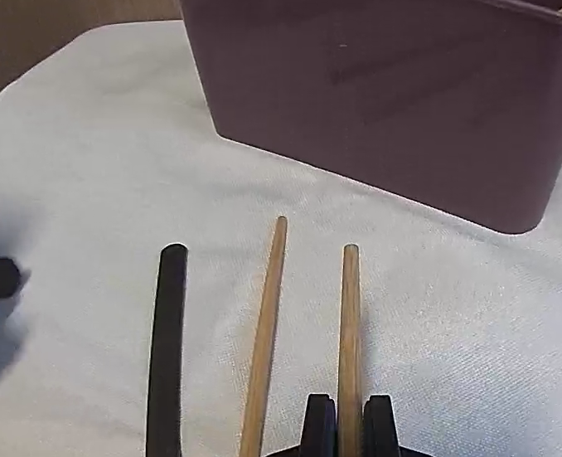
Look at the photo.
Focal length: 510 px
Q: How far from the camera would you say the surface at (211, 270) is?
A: 212 millimetres.
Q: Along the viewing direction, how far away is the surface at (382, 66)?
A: 181 millimetres.
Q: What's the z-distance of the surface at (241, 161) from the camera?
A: 259 millimetres.
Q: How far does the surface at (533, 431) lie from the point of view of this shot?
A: 142 millimetres.
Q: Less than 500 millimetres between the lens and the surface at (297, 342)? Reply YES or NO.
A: YES.
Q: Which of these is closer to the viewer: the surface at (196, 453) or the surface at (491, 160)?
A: The surface at (196, 453).
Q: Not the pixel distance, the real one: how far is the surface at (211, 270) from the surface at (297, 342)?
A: 52 millimetres.
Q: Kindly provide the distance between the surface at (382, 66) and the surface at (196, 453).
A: 152 millimetres.
